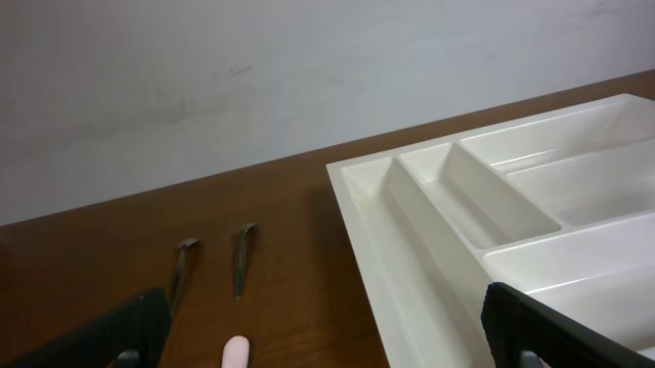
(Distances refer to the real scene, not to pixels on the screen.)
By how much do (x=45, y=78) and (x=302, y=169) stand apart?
416mm

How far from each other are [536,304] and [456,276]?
0.769ft

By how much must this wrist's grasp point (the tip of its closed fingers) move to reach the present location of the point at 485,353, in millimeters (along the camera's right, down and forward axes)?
(119, 94, 153)

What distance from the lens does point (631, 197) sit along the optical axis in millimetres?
351

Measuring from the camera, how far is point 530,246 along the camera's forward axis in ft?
0.866

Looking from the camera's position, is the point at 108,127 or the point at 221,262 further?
the point at 108,127

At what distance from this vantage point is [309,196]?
1.586 feet

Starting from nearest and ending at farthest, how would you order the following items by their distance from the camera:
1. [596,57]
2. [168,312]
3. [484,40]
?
[168,312], [484,40], [596,57]

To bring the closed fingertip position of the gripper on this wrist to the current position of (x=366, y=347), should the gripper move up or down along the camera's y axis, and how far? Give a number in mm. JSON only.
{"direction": "down", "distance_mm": 97}

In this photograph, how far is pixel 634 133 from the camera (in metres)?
0.439

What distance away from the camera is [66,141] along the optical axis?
0.546 metres

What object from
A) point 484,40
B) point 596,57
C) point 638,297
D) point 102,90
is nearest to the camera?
point 638,297

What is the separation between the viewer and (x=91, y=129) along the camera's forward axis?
1.789ft

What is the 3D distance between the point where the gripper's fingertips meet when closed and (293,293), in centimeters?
24.7

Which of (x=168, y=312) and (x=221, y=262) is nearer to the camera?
(x=168, y=312)

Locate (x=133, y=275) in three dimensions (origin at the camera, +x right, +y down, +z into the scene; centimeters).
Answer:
(-23.6, 11.0, 39.8)

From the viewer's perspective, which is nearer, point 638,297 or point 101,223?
point 638,297

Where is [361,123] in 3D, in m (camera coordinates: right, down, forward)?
(0.061, -0.116, 0.625)

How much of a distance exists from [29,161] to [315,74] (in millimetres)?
500

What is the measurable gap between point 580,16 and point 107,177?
0.906 metres

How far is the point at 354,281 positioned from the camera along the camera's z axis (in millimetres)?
328

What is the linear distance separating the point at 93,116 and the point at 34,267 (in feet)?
0.796

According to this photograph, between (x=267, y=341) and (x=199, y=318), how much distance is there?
0.082 m

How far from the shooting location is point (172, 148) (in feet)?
1.919

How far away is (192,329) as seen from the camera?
31.2cm

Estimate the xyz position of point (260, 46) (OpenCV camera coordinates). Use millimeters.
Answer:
(-112, -225, 539)

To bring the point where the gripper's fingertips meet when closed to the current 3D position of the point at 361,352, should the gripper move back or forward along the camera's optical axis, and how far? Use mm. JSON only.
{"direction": "forward", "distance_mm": 169}
